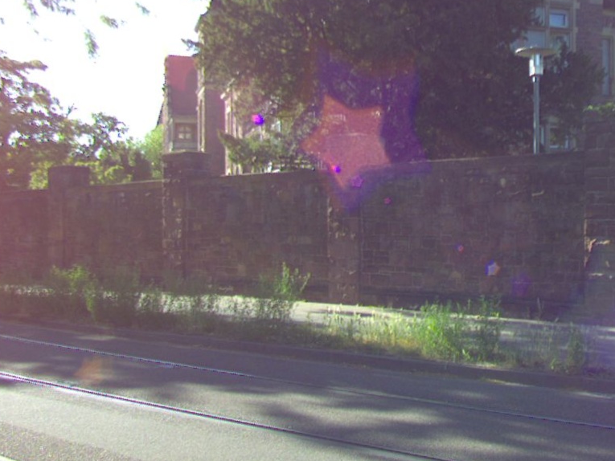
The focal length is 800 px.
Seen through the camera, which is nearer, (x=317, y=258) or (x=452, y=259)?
(x=452, y=259)

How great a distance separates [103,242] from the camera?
18.9 m

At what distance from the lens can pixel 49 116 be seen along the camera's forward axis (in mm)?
48156

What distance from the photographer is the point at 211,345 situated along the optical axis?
10307 mm

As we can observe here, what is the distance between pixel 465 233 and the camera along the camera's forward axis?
11.7 metres

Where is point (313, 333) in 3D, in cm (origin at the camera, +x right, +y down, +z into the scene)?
(10, 125, 1008)

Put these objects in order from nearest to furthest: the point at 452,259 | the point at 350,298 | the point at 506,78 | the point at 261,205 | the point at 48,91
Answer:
1. the point at 452,259
2. the point at 350,298
3. the point at 261,205
4. the point at 506,78
5. the point at 48,91

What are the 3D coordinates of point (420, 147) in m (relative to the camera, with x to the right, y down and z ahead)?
(2.84, -2.02, 19.66)

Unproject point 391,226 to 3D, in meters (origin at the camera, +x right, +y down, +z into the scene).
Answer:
(1.37, -0.06, 12.80)

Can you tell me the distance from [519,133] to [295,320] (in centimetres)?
1166

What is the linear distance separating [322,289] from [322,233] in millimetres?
943

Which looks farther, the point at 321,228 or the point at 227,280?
the point at 227,280

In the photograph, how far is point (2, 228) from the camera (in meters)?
22.5

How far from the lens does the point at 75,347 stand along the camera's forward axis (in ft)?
36.3

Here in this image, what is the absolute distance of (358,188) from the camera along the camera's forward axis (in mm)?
13180

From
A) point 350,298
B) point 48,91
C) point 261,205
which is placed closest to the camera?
point 350,298

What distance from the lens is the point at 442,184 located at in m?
12.0

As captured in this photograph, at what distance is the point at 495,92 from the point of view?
1751 centimetres

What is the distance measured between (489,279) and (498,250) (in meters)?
0.45

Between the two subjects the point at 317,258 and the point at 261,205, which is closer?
the point at 317,258

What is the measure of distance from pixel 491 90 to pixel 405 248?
6433 mm

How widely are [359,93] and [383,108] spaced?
2.65 feet

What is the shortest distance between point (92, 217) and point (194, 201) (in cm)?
379
